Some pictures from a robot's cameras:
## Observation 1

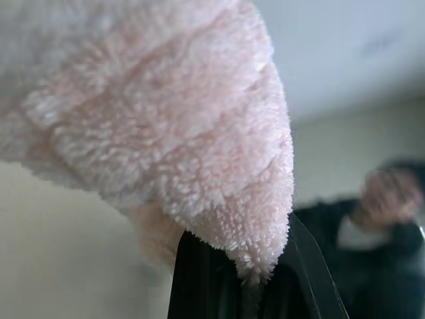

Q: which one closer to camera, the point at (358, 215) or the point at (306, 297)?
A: The point at (306, 297)
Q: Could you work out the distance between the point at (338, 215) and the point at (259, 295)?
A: 0.928 metres
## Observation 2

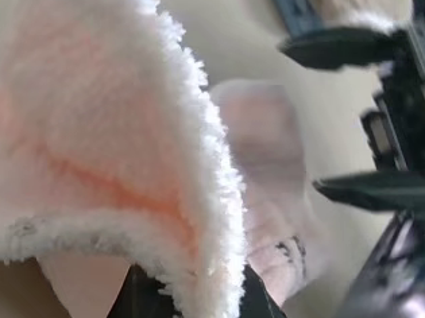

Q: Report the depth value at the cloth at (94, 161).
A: 0.089 metres
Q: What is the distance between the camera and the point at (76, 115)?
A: 0.090 metres
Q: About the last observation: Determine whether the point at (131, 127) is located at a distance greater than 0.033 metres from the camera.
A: Yes
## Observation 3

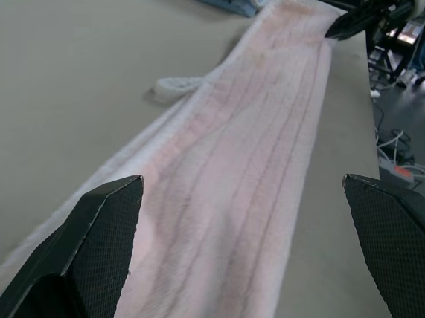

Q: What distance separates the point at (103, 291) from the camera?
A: 0.068 metres
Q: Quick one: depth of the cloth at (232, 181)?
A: 0.178 metres
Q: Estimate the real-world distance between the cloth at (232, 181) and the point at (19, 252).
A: 0.112 metres
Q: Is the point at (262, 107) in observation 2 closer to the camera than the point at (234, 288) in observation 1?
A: No
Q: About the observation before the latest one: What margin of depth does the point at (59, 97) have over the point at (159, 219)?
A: 0.021 metres
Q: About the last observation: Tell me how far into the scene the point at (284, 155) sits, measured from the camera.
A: 0.210 metres
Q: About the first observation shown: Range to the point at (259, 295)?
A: 0.061 metres
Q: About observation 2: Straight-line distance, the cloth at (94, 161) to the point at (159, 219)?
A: 0.022 metres
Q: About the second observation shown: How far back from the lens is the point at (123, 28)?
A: 0.076 metres
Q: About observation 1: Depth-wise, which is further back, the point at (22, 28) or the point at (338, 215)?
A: The point at (338, 215)
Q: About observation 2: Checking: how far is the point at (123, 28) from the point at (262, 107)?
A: 0.223 metres
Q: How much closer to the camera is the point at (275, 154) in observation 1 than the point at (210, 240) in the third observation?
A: 0.089 metres
